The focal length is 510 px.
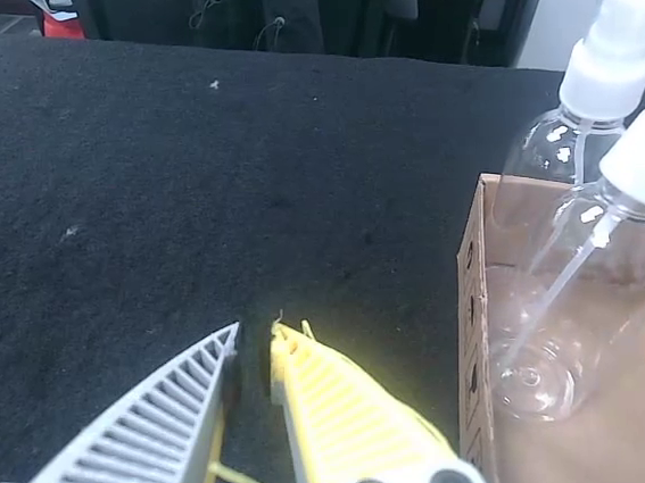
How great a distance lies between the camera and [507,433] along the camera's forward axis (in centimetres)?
22.7

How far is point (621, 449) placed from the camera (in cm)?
22.6

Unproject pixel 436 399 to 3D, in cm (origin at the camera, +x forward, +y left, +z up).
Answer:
(23.7, -5.2, -7.2)

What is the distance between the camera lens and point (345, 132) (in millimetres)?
391

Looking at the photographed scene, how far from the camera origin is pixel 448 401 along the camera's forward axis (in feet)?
0.771

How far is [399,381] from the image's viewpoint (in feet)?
0.797

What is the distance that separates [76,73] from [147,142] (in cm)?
14.6

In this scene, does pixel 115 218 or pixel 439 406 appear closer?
pixel 439 406

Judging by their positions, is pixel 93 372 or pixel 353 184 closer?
pixel 93 372

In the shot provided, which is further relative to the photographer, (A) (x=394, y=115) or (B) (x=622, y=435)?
(A) (x=394, y=115)

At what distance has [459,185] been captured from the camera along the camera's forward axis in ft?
1.128

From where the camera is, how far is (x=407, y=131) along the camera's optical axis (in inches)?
15.35

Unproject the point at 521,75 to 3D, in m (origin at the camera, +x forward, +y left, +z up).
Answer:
(0.456, -0.174, 0.145)

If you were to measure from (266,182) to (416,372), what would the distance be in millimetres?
167

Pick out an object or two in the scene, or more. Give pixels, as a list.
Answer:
- capped bottles (568, 301)

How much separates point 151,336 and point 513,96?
34.3cm

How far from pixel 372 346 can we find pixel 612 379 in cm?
11.6

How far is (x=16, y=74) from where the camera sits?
469mm
